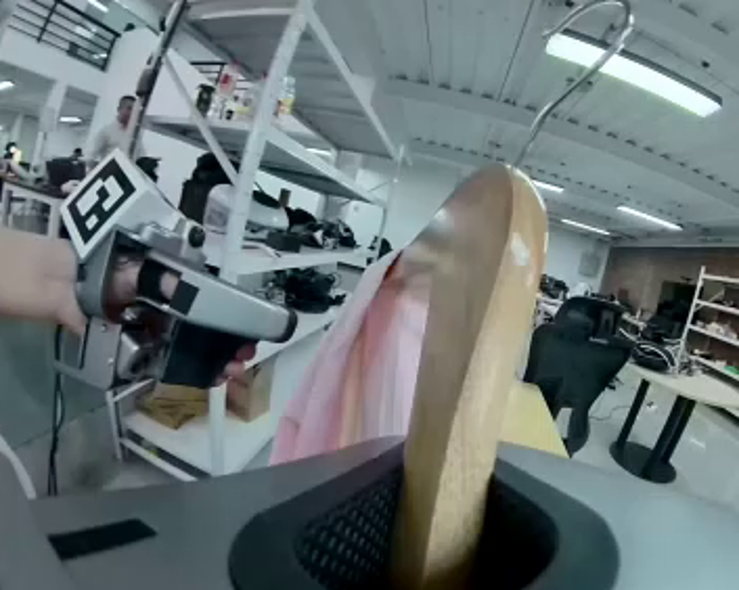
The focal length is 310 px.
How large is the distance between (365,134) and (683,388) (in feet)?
9.037

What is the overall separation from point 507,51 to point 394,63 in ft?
3.974

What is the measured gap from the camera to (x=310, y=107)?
177.2 centimetres

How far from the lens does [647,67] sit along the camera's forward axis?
3.468 ft

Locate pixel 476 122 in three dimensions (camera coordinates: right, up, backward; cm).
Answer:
(126.2, 215.5, -343.0)

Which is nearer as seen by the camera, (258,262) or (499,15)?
(258,262)

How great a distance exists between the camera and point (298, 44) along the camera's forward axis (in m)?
1.025

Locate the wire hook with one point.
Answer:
(587, 78)

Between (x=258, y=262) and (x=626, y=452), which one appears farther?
(x=626, y=452)

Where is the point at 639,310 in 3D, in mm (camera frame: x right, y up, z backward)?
(4609, -356, -4245)

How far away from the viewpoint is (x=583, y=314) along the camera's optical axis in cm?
113.0

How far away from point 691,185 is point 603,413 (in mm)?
2842

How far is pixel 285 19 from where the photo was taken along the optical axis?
0.890 meters

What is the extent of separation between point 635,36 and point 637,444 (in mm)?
3126

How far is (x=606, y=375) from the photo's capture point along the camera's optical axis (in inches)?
46.09

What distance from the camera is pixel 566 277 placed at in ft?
14.789

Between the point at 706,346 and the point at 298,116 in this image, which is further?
the point at 706,346

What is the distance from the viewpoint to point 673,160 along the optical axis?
7.609 ft
